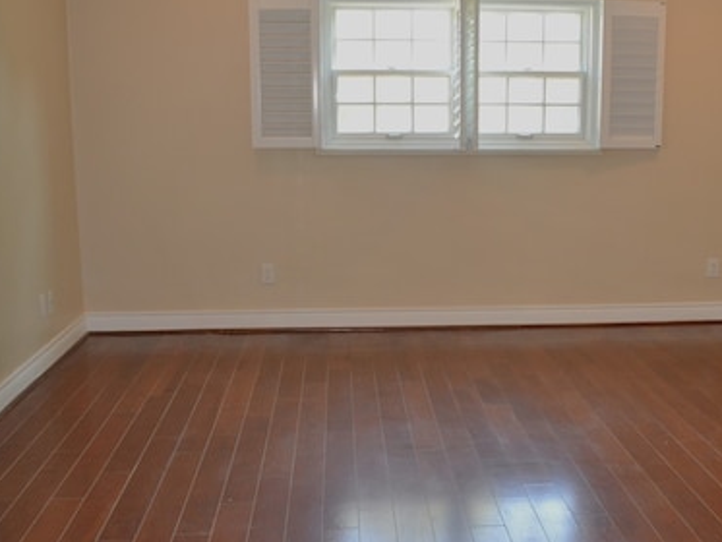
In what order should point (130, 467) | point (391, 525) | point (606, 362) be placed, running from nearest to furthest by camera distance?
point (391, 525) → point (130, 467) → point (606, 362)

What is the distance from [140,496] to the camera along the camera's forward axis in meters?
3.60

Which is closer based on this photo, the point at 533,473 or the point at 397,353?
the point at 533,473

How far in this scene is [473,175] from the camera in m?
5.93

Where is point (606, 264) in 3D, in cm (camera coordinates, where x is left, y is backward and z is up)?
(-162, -604, 5)

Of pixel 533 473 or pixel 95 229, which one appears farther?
pixel 95 229

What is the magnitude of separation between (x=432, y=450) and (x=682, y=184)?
298 centimetres

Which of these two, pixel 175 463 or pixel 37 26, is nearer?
pixel 175 463

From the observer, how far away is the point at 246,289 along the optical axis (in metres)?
6.06

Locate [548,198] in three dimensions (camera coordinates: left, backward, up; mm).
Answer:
(-1214, -5956, 470)

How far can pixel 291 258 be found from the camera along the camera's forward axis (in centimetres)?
601

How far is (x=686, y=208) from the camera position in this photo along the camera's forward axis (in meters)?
5.98

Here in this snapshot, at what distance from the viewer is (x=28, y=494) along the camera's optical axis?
364 centimetres

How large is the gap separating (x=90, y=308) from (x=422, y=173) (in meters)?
2.27

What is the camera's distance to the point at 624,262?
6038mm

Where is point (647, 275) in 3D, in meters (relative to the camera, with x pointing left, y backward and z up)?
(-1.91, -6.06, -0.03)

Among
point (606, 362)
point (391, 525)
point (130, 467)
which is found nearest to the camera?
point (391, 525)

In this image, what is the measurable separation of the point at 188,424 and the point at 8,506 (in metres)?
1.00

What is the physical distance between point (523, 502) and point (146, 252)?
3.39m

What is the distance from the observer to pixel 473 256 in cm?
602

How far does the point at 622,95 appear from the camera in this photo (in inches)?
228

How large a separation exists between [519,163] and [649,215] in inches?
36.8

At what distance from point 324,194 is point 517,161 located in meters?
1.25
